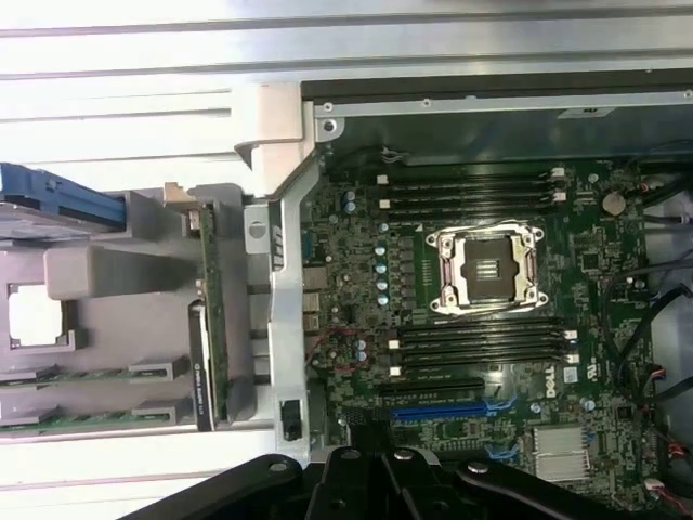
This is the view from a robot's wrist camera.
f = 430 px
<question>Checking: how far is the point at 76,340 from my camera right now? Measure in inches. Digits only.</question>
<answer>14.0</answer>
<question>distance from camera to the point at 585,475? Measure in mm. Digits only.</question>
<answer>358</answer>
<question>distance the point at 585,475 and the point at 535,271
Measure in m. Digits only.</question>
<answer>0.178</answer>
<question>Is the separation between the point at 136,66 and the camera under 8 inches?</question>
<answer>no</answer>
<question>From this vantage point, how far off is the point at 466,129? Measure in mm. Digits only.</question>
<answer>261</answer>
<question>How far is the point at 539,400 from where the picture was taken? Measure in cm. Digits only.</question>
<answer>36.5</answer>
